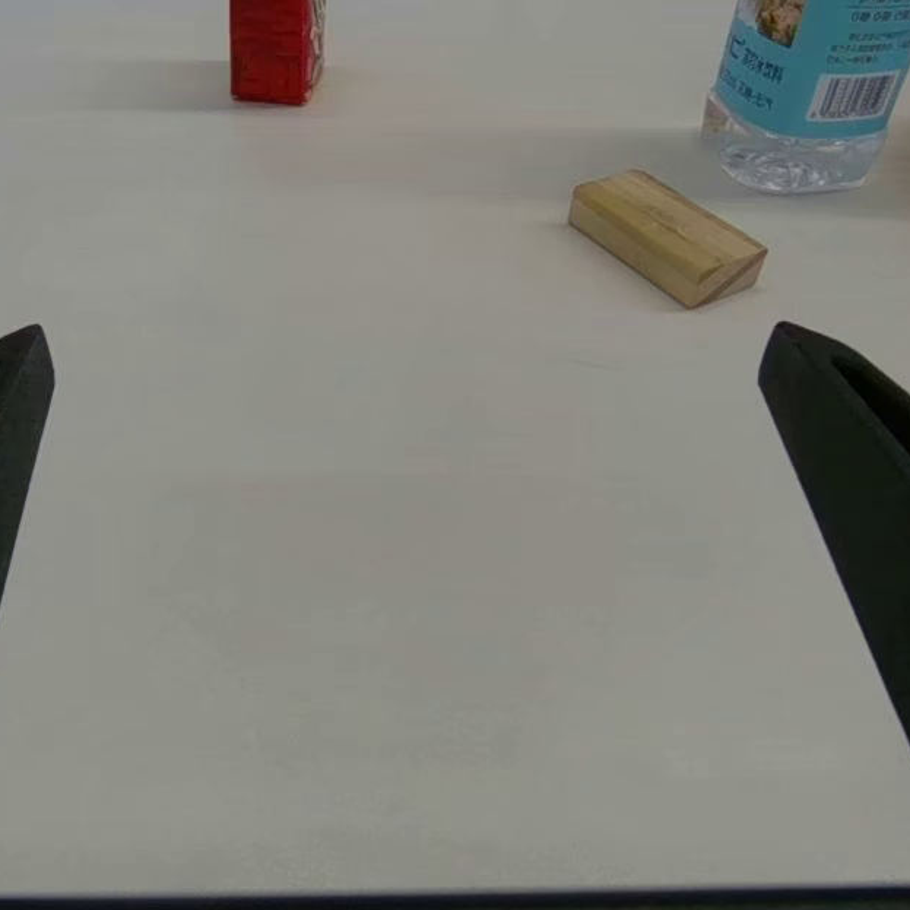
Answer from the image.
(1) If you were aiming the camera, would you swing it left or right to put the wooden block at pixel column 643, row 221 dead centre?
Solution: Right
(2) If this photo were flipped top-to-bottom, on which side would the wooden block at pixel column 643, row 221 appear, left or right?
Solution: Right
